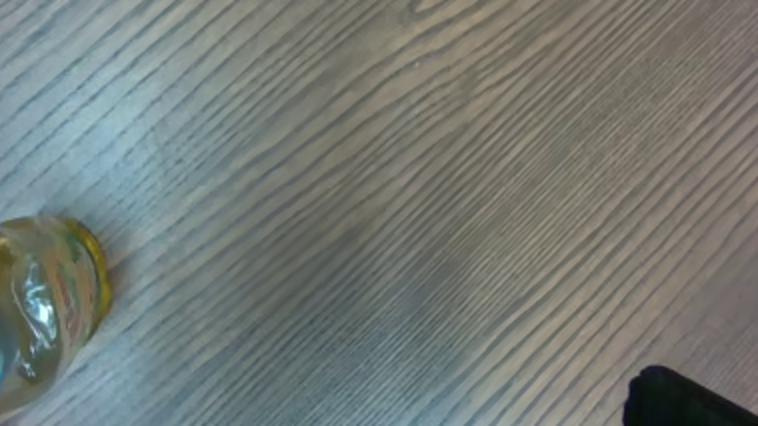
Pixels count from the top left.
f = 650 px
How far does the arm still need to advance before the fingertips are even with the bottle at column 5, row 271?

About 0.105 metres.

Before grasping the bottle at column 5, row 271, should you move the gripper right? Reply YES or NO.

NO.

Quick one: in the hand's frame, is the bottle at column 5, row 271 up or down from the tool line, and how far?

Down 0.050 metres.

